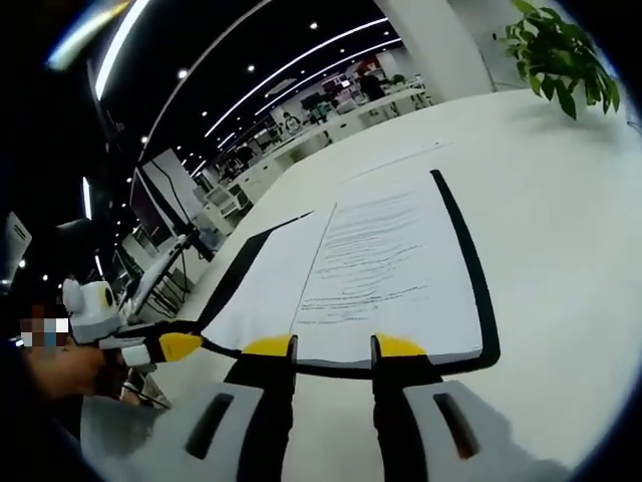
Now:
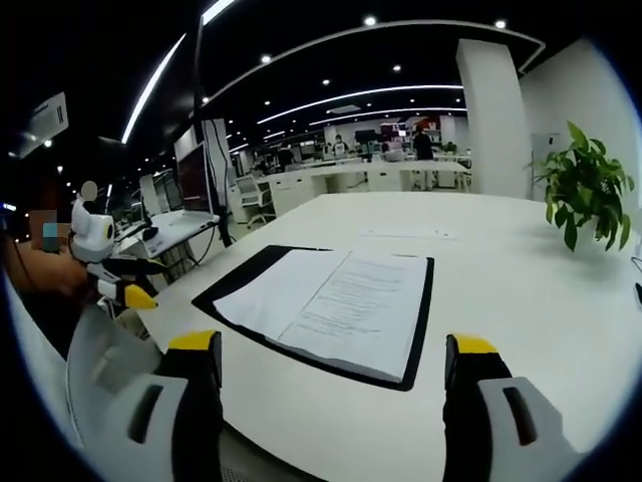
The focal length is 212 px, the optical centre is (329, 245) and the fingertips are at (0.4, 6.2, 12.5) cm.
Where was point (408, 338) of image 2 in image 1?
[464, 280]
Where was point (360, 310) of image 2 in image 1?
[376, 267]
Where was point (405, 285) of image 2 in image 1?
[423, 210]
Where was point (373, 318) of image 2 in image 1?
[400, 271]
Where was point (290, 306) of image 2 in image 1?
[285, 301]
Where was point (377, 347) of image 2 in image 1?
[425, 313]
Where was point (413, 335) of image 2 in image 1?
[468, 271]
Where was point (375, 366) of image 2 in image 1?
[434, 346]
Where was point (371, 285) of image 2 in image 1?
[378, 228]
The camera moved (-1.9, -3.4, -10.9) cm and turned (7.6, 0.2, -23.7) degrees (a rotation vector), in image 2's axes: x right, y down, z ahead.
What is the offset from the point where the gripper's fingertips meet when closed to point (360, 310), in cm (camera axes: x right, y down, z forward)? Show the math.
Match in image 1: (376, 267)
Lens distortion: small
Corrected for the turn = (376, 267) rotated by (-7.6, -0.2, 23.7) degrees = (358, 313)
Disparity in y = 313 - 310 = 3 px, too small to triangulate
Depth ≈ 32.3 cm
Right of the camera ≈ 4.9 cm
Down from the camera ≈ 10.3 cm
Offset = (right, down, depth) - fingertips = (4.9, 10.3, 32.3) - (0.4, 6.2, 12.5) = (4.5, 4.1, 19.8) cm
Would the fingertips close on that exact spot? no
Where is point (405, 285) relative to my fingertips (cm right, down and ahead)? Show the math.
Match in image 1: (423, 210)
Lens distortion: small
Corrected for the turn = (423, 210) rotated by (-7.6, -0.2, 23.7) degrees = (422, 278)
Disparity in x = 422 - 405 = 17 px
Pixels from centre = 422 - 329 = 93 px
Depth = (focal length × move right - pixels from centre × move ahead) / disparity = (212 × (-1.9) - 93 × (-10.9)) / 17 = (-402.8 - (-1013.7)) / 17 = 610.9 / 17 = 35.9 cm
Right of the camera ≈ 13.7 cm
Down from the camera ≈ 7.1 cm
Offset = (right, down, depth) - fingertips = (13.7, 7.1, 35.9) - (0.4, 6.2, 12.5) = (13.3, 0.9, 23.4) cm
Would the fingertips close on that exact spot? no
